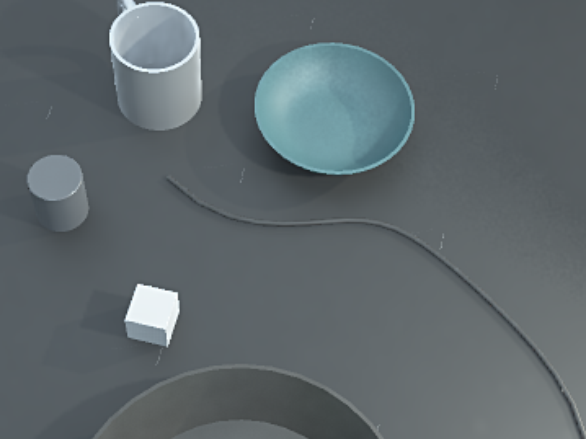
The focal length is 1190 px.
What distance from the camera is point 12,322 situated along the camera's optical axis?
92.2 cm

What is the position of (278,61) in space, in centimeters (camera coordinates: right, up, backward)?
(-1.2, 13.5, -102.1)

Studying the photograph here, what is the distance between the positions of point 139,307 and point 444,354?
0.778 ft

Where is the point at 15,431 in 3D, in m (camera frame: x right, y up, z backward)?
(-0.202, -0.155, -0.878)

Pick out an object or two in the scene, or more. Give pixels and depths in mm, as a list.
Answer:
- cylinder [57,193]: 924 mm
- bowl [333,108]: 1031 mm
- mug [154,48]: 1030 mm

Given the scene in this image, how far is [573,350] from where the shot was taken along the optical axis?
929 millimetres

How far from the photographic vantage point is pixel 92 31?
3.500 ft

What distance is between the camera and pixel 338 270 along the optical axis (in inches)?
37.65

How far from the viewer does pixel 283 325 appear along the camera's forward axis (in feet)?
3.050

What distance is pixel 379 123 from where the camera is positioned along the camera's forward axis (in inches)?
40.29

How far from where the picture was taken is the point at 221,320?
3.050 feet

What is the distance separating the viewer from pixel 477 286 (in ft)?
3.113
